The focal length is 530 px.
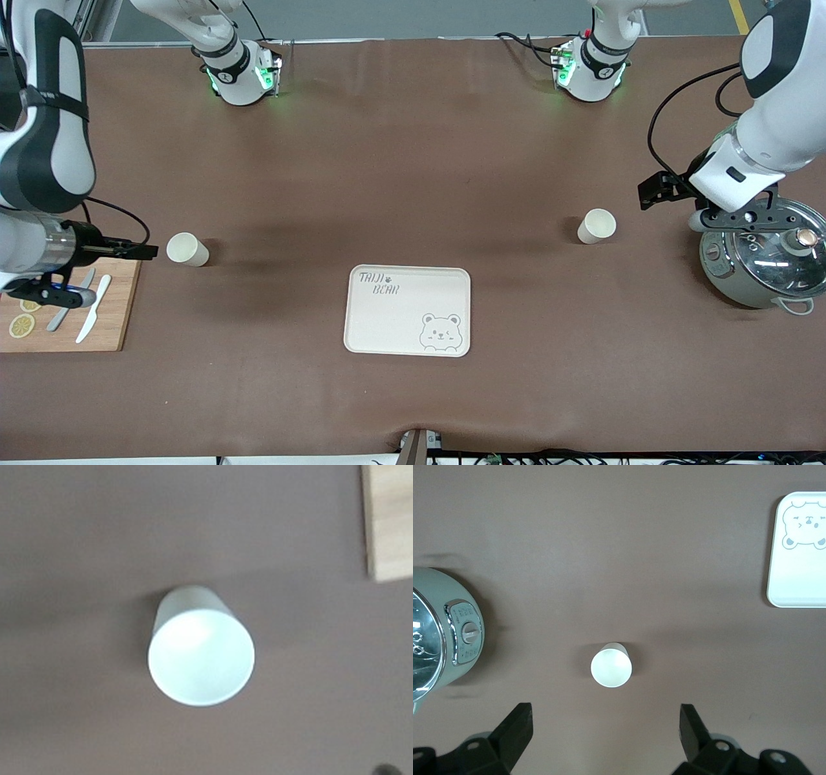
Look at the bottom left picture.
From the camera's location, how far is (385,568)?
0.448m

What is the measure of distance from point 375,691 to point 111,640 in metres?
0.248

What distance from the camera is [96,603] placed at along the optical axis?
0.442m

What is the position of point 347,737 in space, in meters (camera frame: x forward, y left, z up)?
(0.527, -0.133, -0.112)

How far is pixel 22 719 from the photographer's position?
47.6cm

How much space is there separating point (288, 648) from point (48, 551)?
8.83 inches

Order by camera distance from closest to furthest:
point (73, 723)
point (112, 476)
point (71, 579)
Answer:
1. point (112, 476)
2. point (71, 579)
3. point (73, 723)

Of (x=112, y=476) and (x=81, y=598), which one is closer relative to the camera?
(x=112, y=476)

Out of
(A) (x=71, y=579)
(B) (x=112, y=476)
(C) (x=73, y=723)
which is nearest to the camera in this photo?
(B) (x=112, y=476)

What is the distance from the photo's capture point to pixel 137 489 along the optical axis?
41.0cm

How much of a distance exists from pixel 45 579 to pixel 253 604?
6.98 inches

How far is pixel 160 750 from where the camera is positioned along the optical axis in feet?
1.663

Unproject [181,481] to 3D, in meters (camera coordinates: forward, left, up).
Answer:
(0.413, 0.020, 0.108)

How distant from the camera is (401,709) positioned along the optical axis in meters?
0.522

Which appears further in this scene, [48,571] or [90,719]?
[90,719]

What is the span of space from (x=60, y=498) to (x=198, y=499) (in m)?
0.109

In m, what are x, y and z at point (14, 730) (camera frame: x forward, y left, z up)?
(0.479, 0.179, -0.104)

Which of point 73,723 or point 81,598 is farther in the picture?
point 73,723

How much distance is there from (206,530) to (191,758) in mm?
222

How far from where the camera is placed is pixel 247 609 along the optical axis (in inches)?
18.19

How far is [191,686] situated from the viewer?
15.42 inches

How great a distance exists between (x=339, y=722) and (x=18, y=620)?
31.1 centimetres

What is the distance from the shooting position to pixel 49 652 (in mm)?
453
